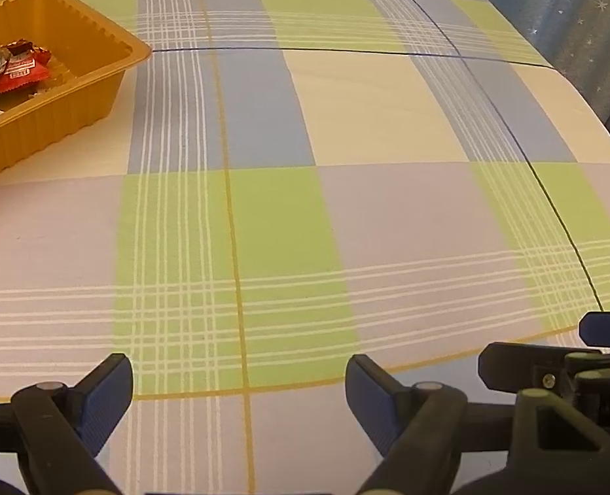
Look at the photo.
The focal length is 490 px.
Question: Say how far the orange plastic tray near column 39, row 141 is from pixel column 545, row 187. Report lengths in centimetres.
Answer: 44.8 cm

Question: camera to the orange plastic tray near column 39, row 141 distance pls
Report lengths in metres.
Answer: 0.339 m

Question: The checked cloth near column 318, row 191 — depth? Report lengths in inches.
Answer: 14.6 in

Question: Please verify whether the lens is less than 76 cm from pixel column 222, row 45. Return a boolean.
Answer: true

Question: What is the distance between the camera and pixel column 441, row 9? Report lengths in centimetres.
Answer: 61.5 cm

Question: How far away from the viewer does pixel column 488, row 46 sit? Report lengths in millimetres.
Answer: 572 mm

